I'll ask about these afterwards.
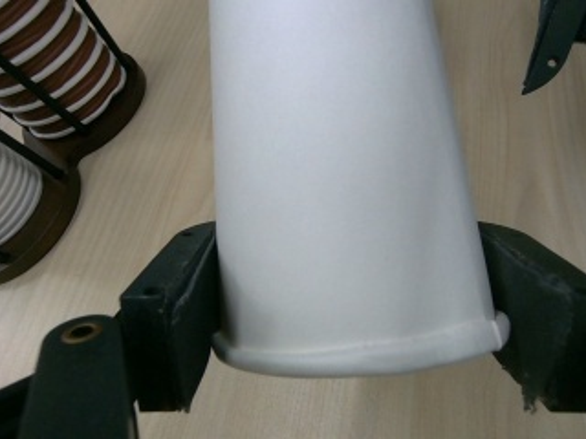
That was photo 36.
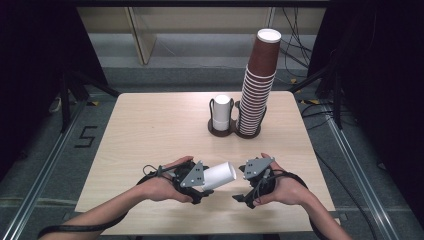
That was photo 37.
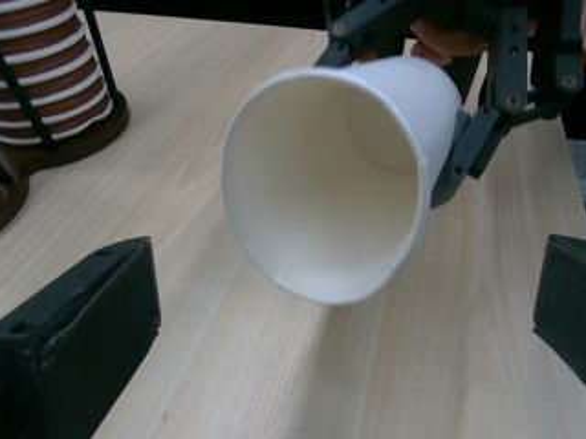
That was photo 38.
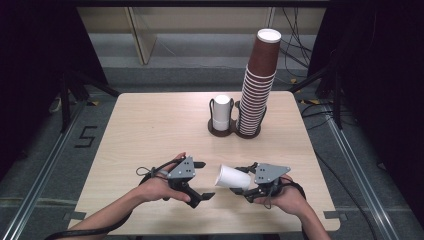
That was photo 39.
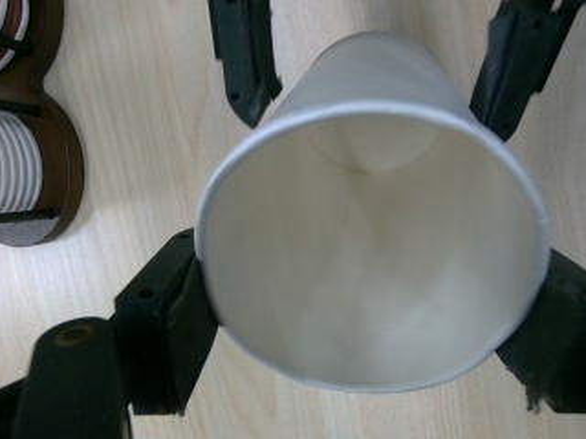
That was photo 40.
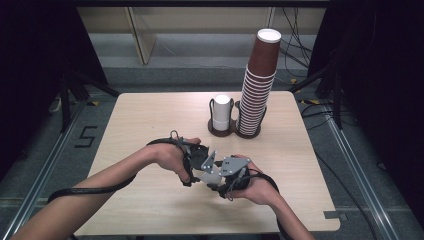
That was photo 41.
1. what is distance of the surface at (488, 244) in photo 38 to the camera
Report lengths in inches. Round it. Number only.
9
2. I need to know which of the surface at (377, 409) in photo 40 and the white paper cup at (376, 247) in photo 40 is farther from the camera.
surface at (377, 409) in photo 40
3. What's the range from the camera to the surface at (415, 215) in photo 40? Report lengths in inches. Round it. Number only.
5
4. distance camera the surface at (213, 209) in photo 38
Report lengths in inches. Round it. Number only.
10
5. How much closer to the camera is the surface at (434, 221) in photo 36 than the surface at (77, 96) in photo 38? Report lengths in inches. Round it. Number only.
8
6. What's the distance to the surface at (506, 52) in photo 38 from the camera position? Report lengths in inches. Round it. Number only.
6
